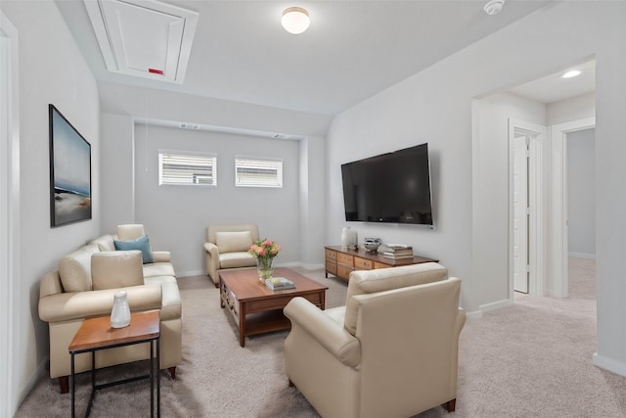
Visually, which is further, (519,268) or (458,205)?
(519,268)

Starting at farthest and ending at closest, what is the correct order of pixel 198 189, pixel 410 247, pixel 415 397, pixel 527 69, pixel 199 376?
pixel 198 189 → pixel 410 247 → pixel 527 69 → pixel 199 376 → pixel 415 397

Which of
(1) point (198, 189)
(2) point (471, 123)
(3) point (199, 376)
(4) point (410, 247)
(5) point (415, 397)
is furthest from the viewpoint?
(1) point (198, 189)

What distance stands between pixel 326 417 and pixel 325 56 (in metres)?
3.31

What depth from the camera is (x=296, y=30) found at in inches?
104

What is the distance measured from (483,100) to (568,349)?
2.58 metres

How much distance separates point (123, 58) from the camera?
11.0ft

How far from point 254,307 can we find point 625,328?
9.26 ft

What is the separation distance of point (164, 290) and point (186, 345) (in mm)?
517

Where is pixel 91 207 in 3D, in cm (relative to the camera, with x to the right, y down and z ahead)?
(-265, -2, 369)

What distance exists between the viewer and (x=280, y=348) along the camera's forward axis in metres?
2.66

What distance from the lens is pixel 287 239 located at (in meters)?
6.27

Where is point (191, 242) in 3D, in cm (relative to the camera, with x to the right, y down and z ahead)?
(-217, 59, 548)

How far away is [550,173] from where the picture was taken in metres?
4.11

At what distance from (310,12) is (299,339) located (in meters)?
2.60

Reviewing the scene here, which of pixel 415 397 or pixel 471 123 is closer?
pixel 415 397

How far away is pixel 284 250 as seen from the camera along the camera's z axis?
625 centimetres

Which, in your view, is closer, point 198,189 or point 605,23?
point 605,23

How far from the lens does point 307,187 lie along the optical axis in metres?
5.99

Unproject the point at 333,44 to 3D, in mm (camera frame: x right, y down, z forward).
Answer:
(206, -1685, 3158)

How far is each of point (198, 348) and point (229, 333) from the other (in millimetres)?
372

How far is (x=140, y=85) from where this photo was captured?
4289mm

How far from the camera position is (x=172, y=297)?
2455mm
